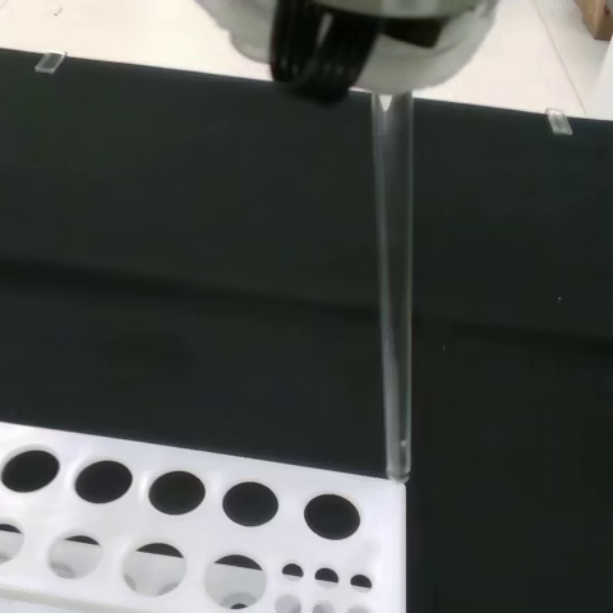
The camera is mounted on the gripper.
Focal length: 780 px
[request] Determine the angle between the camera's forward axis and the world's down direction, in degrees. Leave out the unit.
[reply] 50
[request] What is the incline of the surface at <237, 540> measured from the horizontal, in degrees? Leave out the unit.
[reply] 9
